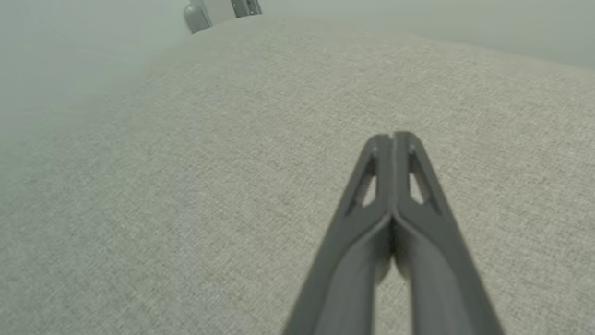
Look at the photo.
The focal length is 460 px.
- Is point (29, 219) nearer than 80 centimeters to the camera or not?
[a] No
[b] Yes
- [b] Yes
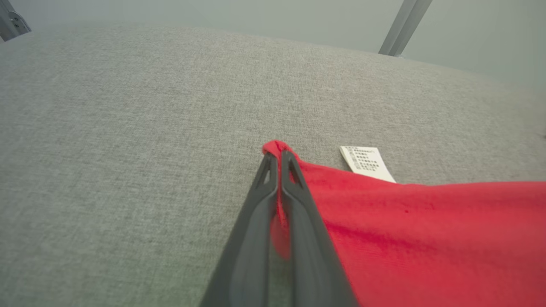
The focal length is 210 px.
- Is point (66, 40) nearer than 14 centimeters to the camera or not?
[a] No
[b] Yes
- [a] No
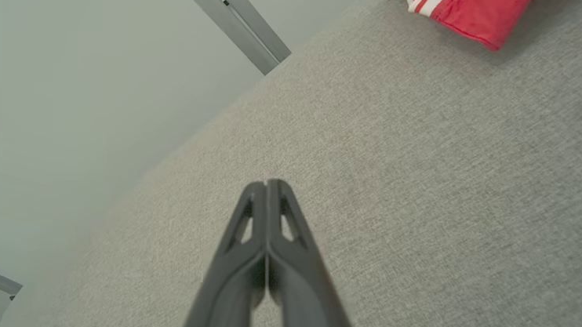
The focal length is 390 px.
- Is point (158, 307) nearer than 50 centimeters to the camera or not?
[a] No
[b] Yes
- [b] Yes
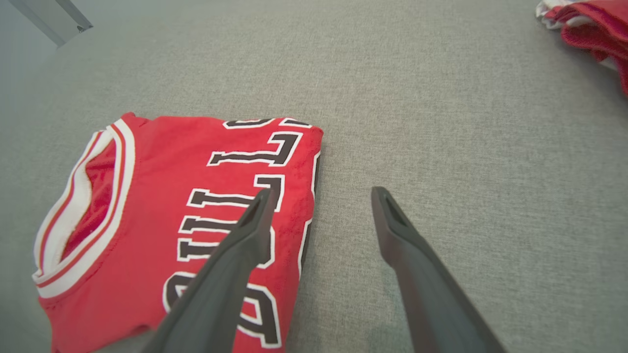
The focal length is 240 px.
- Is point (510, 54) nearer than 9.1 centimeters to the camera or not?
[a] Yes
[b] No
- [b] No
